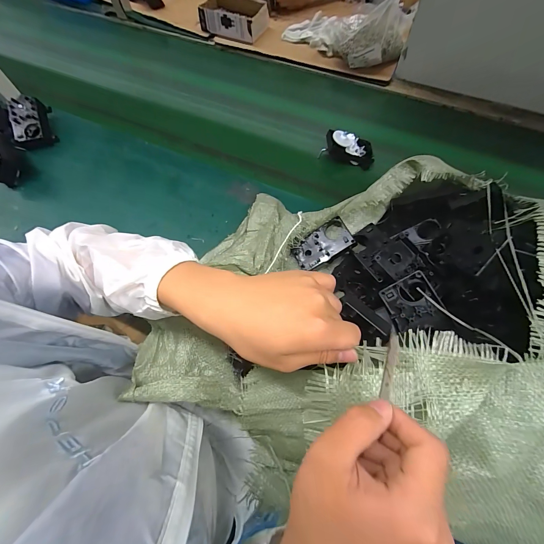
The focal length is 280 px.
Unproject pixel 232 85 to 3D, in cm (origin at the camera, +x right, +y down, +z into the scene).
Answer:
(-10.4, -49.4, 73.4)

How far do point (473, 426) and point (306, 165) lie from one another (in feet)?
1.72

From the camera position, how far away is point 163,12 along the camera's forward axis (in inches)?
35.06

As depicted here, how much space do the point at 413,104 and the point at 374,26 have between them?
0.721 feet

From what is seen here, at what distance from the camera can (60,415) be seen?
0.23 meters

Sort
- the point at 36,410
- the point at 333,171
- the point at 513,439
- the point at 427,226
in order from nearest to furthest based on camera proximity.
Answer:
the point at 36,410
the point at 513,439
the point at 427,226
the point at 333,171

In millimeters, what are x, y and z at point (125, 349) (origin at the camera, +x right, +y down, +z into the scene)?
(-202, 107, 382)

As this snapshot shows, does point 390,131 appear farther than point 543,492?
Yes

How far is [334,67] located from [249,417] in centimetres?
85.0

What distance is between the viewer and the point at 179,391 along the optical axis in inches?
12.97

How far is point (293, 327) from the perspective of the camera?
21.2 cm

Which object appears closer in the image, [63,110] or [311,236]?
[311,236]

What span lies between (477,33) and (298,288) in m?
0.86

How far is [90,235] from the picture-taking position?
12.31 inches

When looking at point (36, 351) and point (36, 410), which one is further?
point (36, 351)

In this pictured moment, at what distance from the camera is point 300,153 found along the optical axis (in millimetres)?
624

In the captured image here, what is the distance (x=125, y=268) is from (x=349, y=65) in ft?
2.62

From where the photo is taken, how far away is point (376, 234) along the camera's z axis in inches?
18.41

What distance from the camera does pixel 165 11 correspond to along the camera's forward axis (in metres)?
0.90

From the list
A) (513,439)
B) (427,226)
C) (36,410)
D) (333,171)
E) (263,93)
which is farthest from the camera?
(263,93)

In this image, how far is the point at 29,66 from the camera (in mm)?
783

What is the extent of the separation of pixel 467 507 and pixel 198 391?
28.6 cm

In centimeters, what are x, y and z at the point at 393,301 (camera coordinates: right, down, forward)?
(16.9, 4.0, 38.5)
